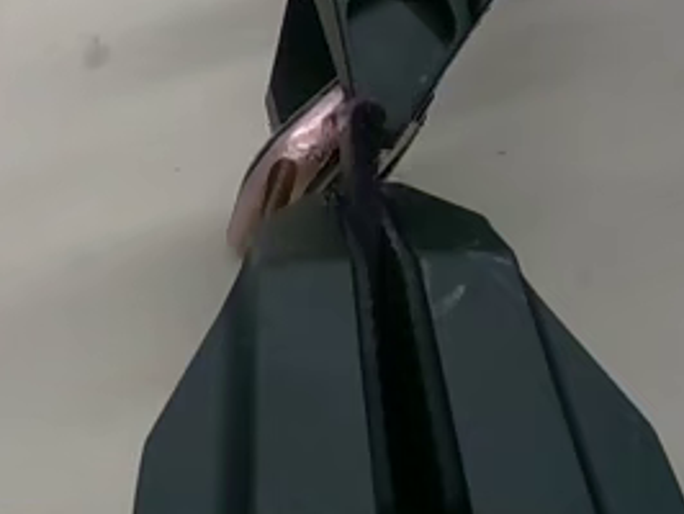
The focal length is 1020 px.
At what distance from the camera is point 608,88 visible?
277 millimetres

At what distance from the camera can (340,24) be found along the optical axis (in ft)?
0.450

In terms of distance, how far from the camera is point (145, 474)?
0.223 ft

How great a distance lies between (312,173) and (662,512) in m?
0.078

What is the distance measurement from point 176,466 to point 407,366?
1.8 centimetres

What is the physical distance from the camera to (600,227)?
246mm

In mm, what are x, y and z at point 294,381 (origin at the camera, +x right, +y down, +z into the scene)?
(-3, 8, 68)

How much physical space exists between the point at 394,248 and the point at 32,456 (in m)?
0.176

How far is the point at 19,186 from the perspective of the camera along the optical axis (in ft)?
0.967

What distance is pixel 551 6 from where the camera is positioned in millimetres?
304

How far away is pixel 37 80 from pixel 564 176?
17.6cm

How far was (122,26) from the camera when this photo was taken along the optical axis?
1.114ft

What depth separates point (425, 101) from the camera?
0.139 metres

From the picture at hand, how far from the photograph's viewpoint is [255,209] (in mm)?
146

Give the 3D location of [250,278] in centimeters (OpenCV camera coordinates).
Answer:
(-0.7, 0.2, 7.7)

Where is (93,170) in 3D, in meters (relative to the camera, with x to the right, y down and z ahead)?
(-0.074, -0.025, 0.293)
